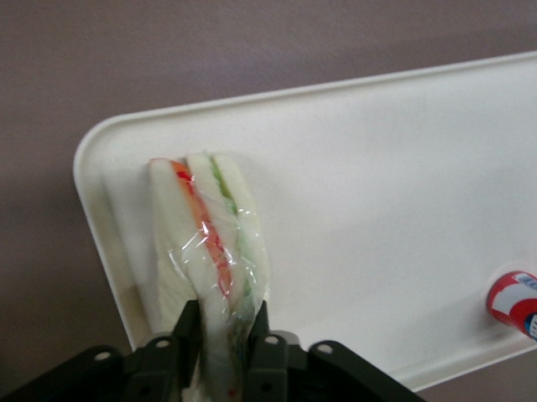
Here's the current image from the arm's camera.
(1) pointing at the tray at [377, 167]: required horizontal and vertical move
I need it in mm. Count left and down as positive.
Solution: (-90, -66)
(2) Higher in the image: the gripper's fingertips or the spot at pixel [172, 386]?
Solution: the gripper's fingertips
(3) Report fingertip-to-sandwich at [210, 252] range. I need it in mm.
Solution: 42
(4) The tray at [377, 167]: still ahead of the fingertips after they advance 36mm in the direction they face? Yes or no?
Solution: yes
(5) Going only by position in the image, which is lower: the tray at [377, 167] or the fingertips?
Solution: the fingertips
